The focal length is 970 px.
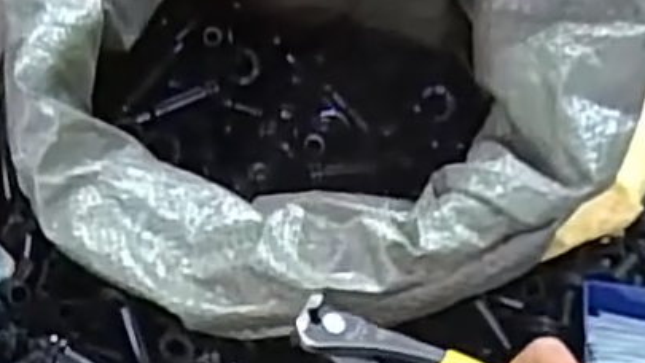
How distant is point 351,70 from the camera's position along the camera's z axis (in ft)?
2.550

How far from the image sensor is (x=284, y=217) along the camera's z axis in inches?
17.93

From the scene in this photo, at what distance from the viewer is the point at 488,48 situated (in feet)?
1.648

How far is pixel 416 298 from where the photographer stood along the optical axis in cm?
46.1

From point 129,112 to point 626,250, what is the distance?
312 millimetres

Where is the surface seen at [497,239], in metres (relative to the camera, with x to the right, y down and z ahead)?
(0.079, 0.026, 0.454)

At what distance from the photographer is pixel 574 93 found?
18.74 inches

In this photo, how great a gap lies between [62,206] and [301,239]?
0.369 feet

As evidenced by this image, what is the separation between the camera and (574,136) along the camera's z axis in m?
0.461

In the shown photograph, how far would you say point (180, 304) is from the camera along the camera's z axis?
429 millimetres

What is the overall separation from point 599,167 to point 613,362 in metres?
0.111

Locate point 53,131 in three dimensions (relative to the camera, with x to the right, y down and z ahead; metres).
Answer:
(-0.128, -0.024, 0.452)

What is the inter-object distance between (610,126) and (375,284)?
0.446 ft

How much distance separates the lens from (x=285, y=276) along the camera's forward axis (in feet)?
1.422

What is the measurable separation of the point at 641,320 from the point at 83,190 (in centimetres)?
29.3

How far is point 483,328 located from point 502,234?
65 millimetres

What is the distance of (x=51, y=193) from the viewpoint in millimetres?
446

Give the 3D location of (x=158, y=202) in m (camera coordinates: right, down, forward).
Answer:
(-0.079, 0.010, 0.463)
